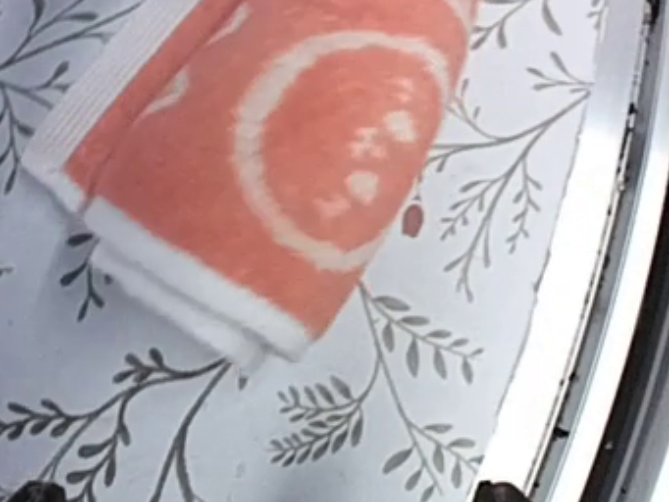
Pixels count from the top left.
Pixel (x=465, y=220) lies at roughly 16.8 cm from the camera.
As far as I can tell, pixel (x=342, y=393) is 15.9 cm from the camera.
In camera coordinates, pixel (x=438, y=322) has a depth of 16.3 cm.
In the real scene, pixel (x=465, y=220) and pixel (x=436, y=185) are separated by 1.2 cm, point to point.
The camera's distance to pixel (x=208, y=406) comes out to 15.7 cm.
Pixel (x=436, y=185) sits 16.9 cm from the camera.
Measured from the camera, pixel (x=69, y=501) is 15.1 cm away.
The z-distance from the camera to pixel (x=489, y=181) is 17.0 cm.
